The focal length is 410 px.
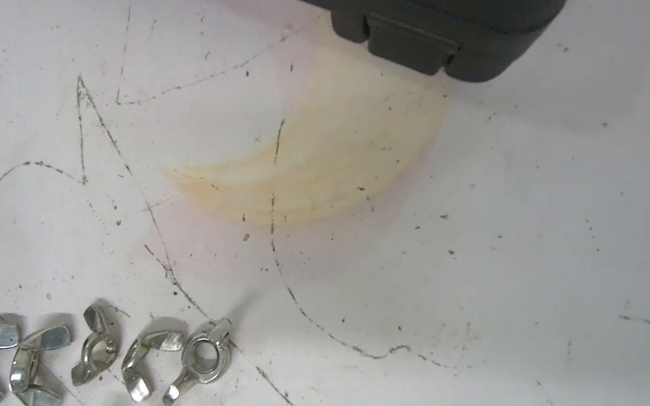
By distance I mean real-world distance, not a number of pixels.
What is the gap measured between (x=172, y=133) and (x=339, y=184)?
8.0cm

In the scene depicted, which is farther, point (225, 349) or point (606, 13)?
point (606, 13)

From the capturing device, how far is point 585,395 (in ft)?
0.55

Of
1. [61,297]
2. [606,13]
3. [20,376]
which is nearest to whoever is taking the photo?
[20,376]

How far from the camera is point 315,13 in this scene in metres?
0.20

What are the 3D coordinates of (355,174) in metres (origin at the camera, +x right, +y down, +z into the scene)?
(0.011, -0.011, 0.183)

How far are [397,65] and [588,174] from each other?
3.32 inches

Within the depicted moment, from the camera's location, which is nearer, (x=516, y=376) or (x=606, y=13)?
(x=516, y=376)

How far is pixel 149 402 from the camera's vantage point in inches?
6.44

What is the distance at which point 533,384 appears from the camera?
16.7cm

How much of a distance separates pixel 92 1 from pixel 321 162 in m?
0.14

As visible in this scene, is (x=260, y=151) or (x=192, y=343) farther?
(x=260, y=151)

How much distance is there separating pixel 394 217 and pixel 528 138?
5.9cm

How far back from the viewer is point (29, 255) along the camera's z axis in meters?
0.18

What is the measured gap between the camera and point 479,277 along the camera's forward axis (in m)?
0.17

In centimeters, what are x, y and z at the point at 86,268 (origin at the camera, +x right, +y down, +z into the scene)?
(-11.2, 2.8, 17.5)

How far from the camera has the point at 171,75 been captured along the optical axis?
19.2 centimetres

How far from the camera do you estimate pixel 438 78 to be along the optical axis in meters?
0.19

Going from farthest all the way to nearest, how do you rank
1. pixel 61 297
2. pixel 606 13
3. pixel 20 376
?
pixel 606 13
pixel 61 297
pixel 20 376

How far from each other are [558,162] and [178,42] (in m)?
0.17

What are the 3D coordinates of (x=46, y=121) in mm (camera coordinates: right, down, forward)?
(-137, -38, 189)

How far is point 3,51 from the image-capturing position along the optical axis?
0.643 feet

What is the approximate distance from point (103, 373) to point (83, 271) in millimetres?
45
